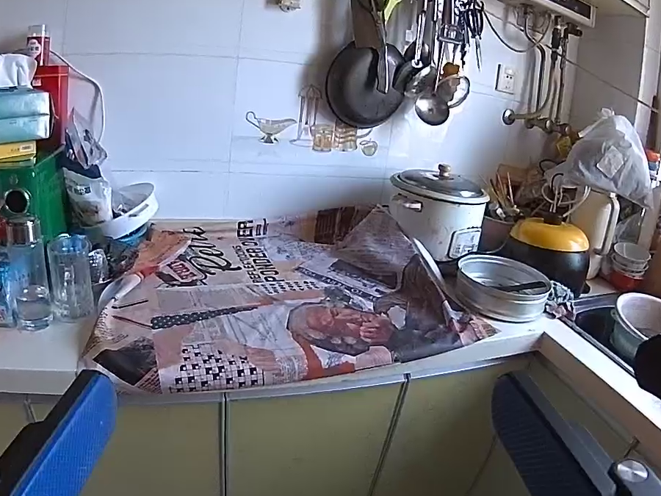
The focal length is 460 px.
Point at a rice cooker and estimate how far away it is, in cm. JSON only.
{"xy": [440, 206], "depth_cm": 95.8}
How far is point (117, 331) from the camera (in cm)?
67.8
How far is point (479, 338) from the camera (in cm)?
78.0
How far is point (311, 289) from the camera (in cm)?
90.6
